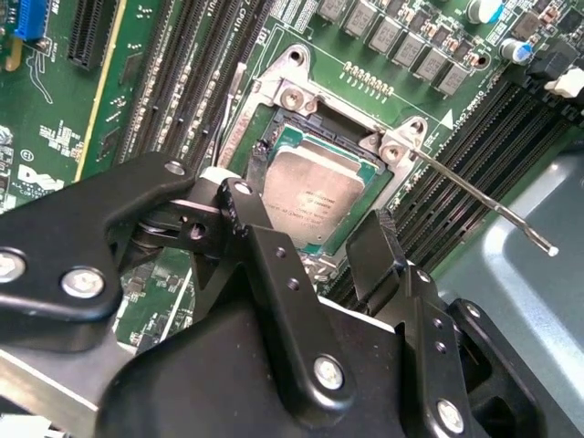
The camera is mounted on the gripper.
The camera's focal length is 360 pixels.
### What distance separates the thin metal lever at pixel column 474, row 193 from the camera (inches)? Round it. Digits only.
4

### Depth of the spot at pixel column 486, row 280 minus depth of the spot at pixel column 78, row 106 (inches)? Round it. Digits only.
1

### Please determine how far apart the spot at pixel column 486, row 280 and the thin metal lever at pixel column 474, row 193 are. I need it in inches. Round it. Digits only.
3

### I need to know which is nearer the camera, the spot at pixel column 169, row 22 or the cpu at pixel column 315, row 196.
spot at pixel column 169, row 22

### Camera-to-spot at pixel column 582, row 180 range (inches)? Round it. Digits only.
6

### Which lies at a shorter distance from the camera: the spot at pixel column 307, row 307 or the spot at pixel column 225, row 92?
spot at pixel column 307, row 307

